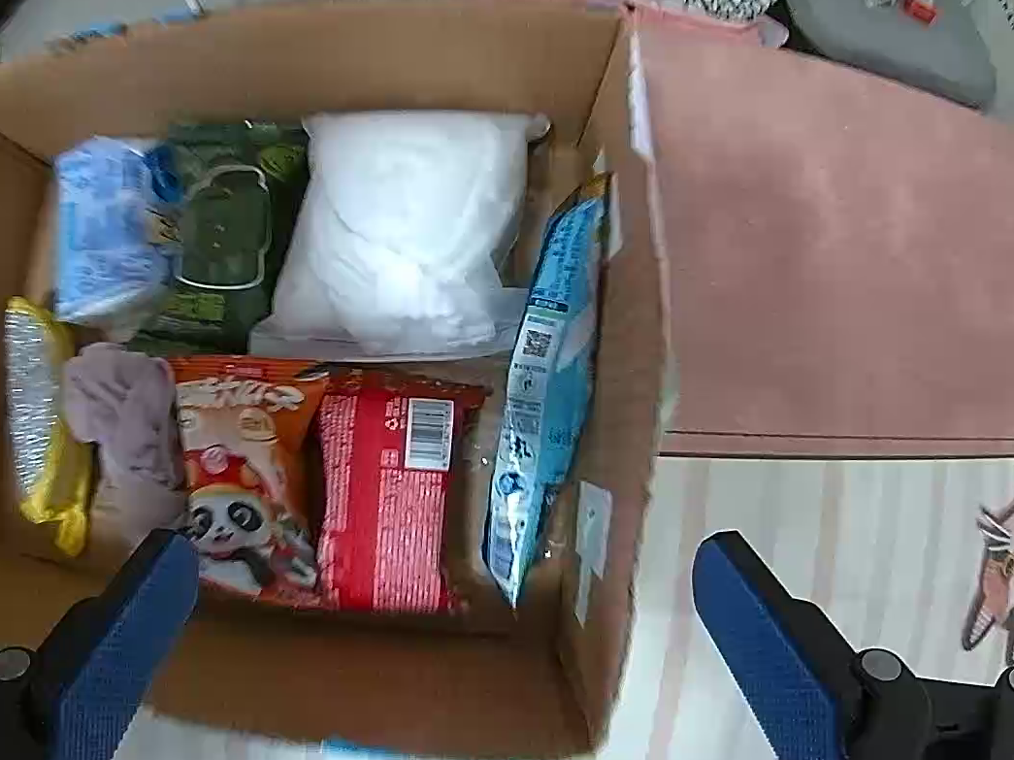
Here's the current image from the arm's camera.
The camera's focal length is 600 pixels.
**Question:** which direction does the blue packet near [541, 421] need to be dragged to reach the orange snack bag near [245, 412], right or left? Format: JSON
**Answer:** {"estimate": "left"}

**Question:** Which way, left or right, should the brown cardboard box near [531, 688] be dragged across the image to reach the orange snack bag near [245, 412]? Format: JSON
**Answer:** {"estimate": "left"}

**Question:** To drag the blue packet near [541, 421] across to the brown cardboard box near [531, 688], does it go up or down in the image? Format: JSON
**Answer:** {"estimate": "down"}

